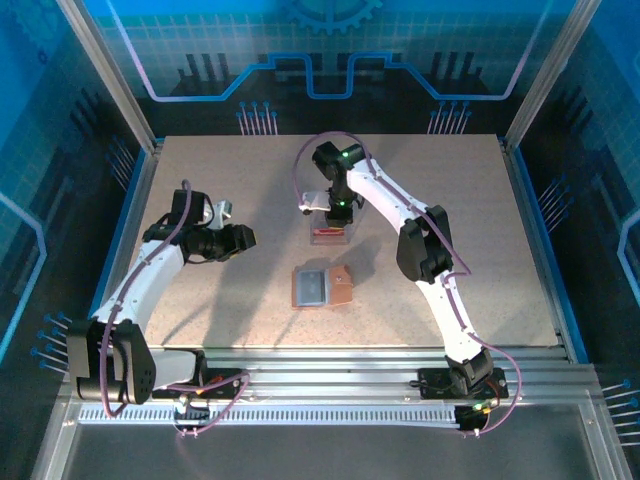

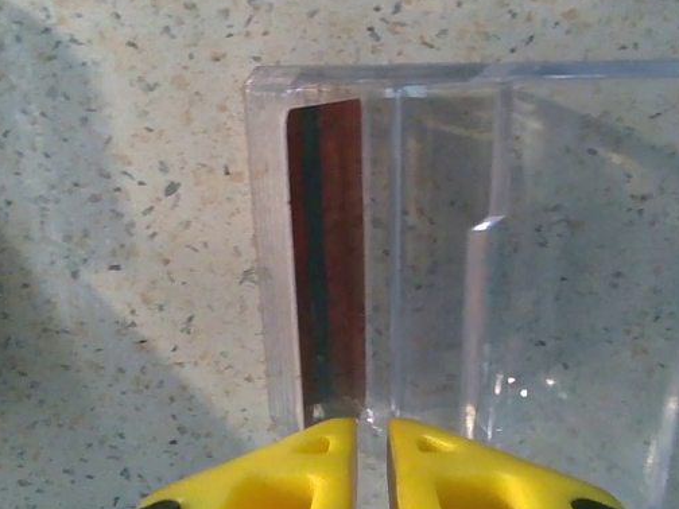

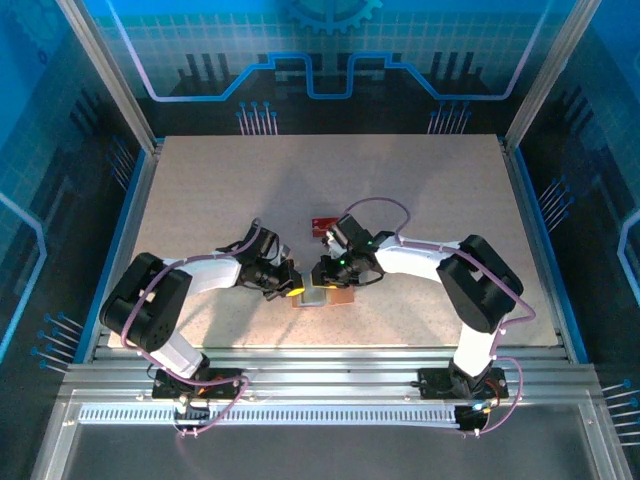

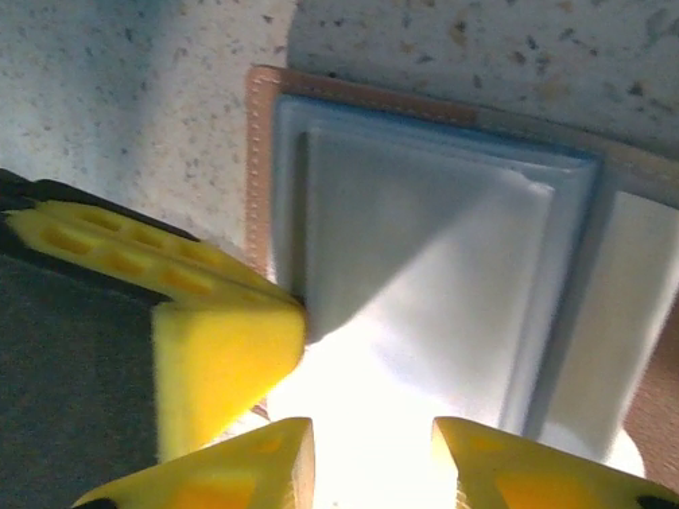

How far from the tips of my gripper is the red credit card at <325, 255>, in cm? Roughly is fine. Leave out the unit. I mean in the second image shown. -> 6
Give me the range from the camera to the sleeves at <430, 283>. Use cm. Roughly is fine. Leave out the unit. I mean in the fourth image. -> 10
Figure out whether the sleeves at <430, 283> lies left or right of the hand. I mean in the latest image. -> right
